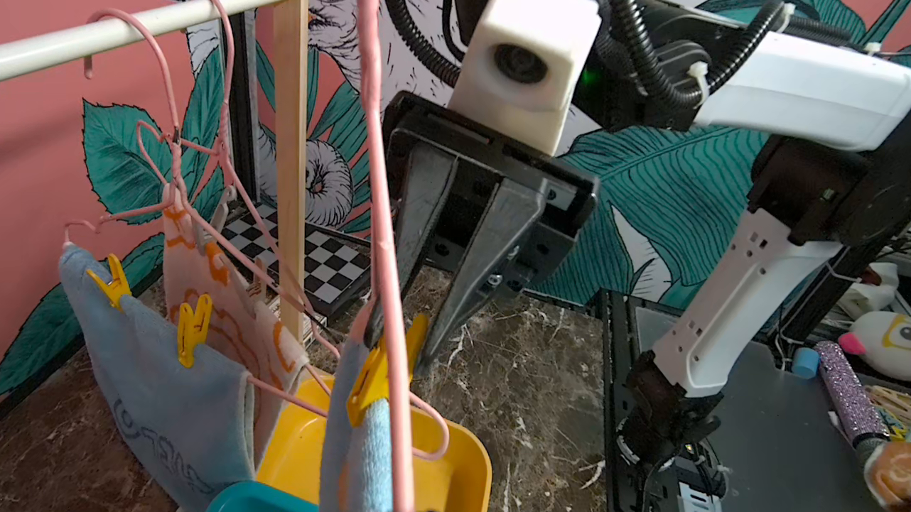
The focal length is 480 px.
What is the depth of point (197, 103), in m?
0.827
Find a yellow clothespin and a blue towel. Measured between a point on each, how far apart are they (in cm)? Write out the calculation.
Yellow clothespin: pixel (191, 328), depth ≈ 38.3 cm
Blue towel: pixel (182, 411), depth ≈ 41.5 cm
Gap in the image plane ≈ 7.5 cm
Depth gap = 41.5 - 38.3 = 3.2 cm
Total distance = √(gap in the image plane² + depth gap²) = √(7.5² + 3.2²) = 8.2 cm
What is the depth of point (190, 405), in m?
0.400
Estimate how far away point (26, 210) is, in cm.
58.1
